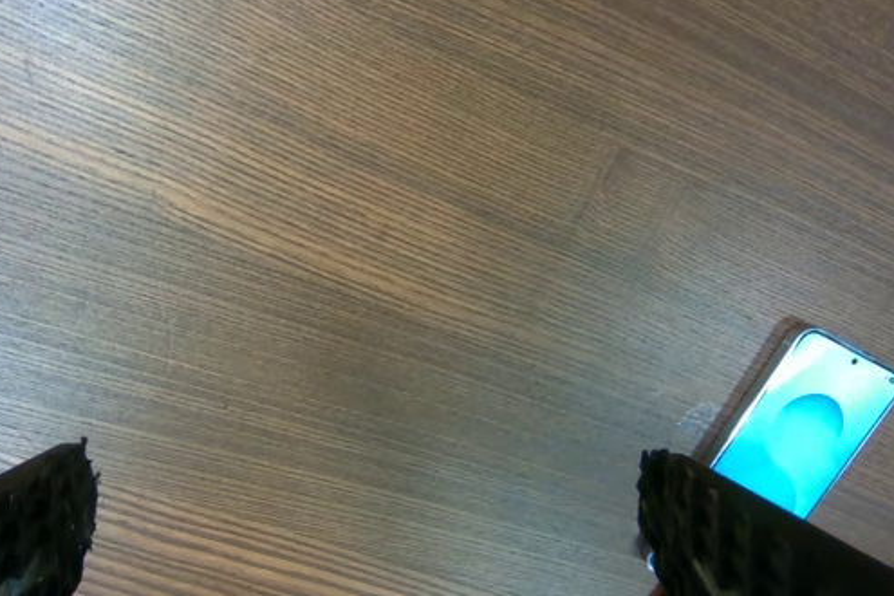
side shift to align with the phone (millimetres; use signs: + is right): 221
